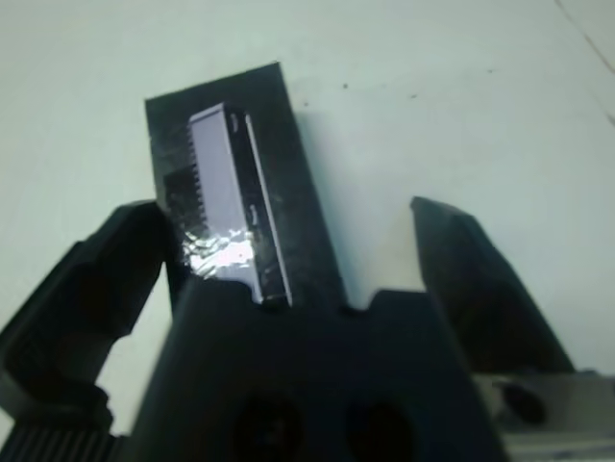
Which is the more faraway one, point x=317, y=73 or point x=218, y=244? Tell me briefly.
Point x=317, y=73.
Camera distance of point x=592, y=271 in m? Round it. Tell me briefly.
Roughly 0.10m.
How far does point x=182, y=131 sit from point x=554, y=90 in m? Round it. Tell me briefly.
Close to 0.16m.
I'd like the distance from the camera to point x=291, y=235. Use m. Round it. Answer in a sentence.
The depth is 0.09m.
how about point x=182, y=131, is it farther than 0.061m from the camera
Reply YES or NO.
YES
How far back from the lens is point x=554, y=90 in m? Round it. Answer in a sentence.
That's 0.12m.
